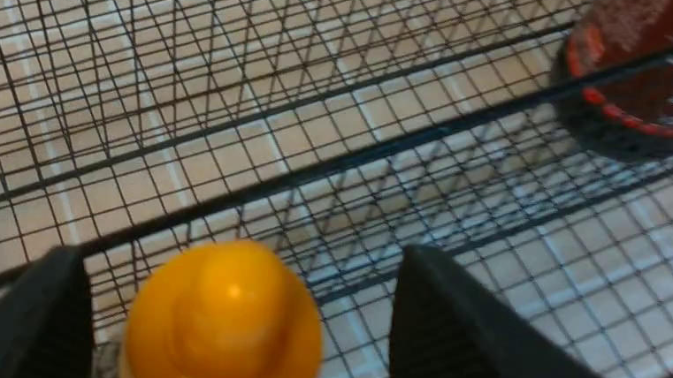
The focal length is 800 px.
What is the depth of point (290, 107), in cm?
37.1
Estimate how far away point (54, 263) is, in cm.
10.5
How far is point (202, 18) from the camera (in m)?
0.395
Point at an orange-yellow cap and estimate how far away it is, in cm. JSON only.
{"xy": [222, 328], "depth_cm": 10.4}
